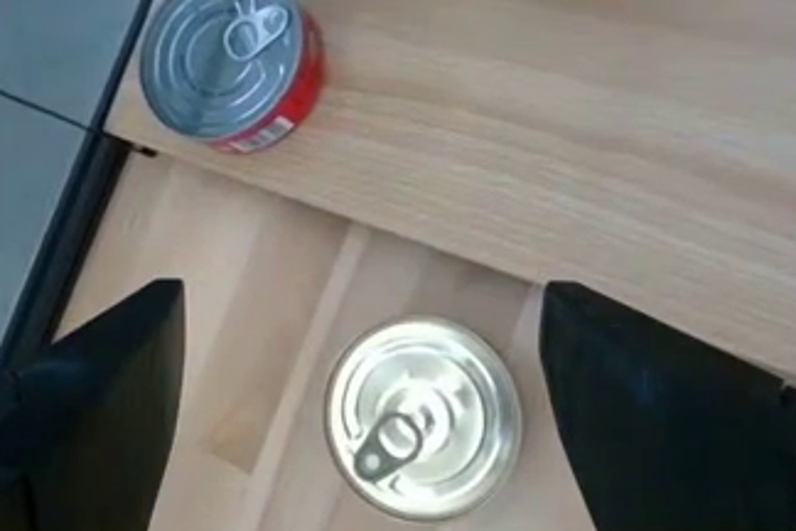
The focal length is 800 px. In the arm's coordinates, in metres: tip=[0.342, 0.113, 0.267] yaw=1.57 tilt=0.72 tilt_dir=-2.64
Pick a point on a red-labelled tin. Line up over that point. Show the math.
Red-labelled tin: at (232, 62)
Going straight down, the gripper lands at: (541, 379)
Offset right in the picture ~ -0.122 m
Offset up in the picture ~ 0.143 m
Picture right, in the arm's axes = (cos(yaw), sin(yaw)) = (cos(1.57), sin(1.57)) = (0.001, 1.000)
Picture up, in the arm's axes = (-sin(yaw), cos(yaw)) = (-1.000, 0.001)
Move = offset right * picture right + offset up * picture up = -0.122 * (0.001, 1.000) + 0.143 * (-1.000, 0.001) = (-0.143, -0.122) m
Target = tip + move = (0.342, 0.113) + (-0.143, -0.122) = (0.199, -0.009) m
Distance to move = sqrt((-0.143)**2 + (-0.122)**2) = 0.188 m
Lined up before moving (within 0.02 m)? 0.188 >= 0.02, so no
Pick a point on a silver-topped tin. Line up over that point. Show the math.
Silver-topped tin: at (423, 416)
Going straight down, the gripper lands at: (541, 379)
Offset right in the picture ~ -0.049 m
Offset up in the picture ~ -0.014 m
Picture right, in the arm's axes = (cos(yaw), sin(yaw)) = (cos(1.57), sin(1.57)) = (0.001, 1.000)
Picture up, in the arm's axes = (-sin(yaw), cos(yaw)) = (-1.000, 0.001)
Move = offset right * picture right + offset up * picture up = -0.049 * (0.001, 1.000) + (-0.014) * (-1.000, 0.001) = (0.014, -0.049) m
Target = tip + move = (0.342, 0.113) + (0.014, -0.049) = (0.356, 0.064) m
Distance to move = sqrt(0.014**2 + (-0.049)**2) = 0.051 m
Lined up before moving (within 0.02 m)? 0.051 >= 0.02, so no
